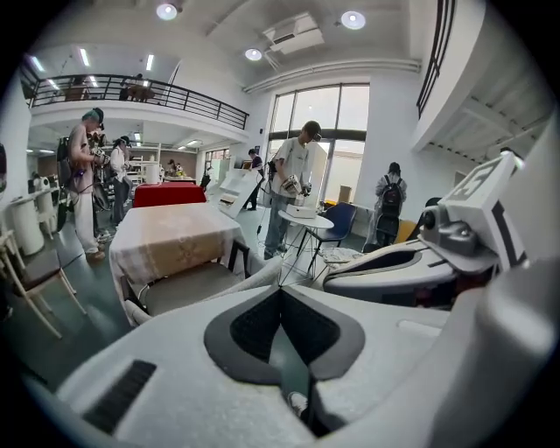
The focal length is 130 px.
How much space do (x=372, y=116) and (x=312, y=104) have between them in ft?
6.664

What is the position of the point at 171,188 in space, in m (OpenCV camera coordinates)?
(-1.150, -0.346, 1.144)

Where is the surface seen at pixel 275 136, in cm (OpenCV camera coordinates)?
(-18.0, -324.9, 451.8)

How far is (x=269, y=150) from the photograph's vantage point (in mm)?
4791

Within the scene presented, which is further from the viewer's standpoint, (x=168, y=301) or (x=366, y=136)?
(x=366, y=136)

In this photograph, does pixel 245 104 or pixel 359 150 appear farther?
pixel 245 104

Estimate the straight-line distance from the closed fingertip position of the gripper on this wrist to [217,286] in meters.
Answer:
0.598

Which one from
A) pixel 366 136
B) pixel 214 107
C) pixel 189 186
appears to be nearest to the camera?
pixel 189 186

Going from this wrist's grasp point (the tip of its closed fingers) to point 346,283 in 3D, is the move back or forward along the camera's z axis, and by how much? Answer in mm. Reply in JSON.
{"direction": "back", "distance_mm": 21}

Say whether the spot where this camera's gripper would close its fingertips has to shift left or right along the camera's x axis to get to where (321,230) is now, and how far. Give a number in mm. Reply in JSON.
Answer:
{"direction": "right", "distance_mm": 517}

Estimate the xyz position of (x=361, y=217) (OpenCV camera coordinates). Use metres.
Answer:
(2.057, -0.096, 3.012)

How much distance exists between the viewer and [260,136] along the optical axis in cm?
451.6

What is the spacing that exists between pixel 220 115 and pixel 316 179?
167.64 inches

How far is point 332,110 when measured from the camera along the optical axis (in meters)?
3.210

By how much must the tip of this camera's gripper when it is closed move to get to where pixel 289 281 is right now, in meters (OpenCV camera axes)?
(0.089, 0.576, 1.198)

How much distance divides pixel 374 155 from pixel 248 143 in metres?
4.485

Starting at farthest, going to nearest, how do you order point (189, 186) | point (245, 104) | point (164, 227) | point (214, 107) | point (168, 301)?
1. point (245, 104)
2. point (214, 107)
3. point (189, 186)
4. point (164, 227)
5. point (168, 301)

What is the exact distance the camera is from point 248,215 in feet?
10.286

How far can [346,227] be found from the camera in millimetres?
1498

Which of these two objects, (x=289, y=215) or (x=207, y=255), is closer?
(x=207, y=255)

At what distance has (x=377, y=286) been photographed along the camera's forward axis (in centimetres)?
7.1

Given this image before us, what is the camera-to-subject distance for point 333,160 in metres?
3.588

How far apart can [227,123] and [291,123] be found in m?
2.322

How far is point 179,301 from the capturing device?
0.423 meters

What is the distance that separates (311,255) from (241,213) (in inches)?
84.02

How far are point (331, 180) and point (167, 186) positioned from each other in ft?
12.751

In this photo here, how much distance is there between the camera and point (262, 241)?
2024mm
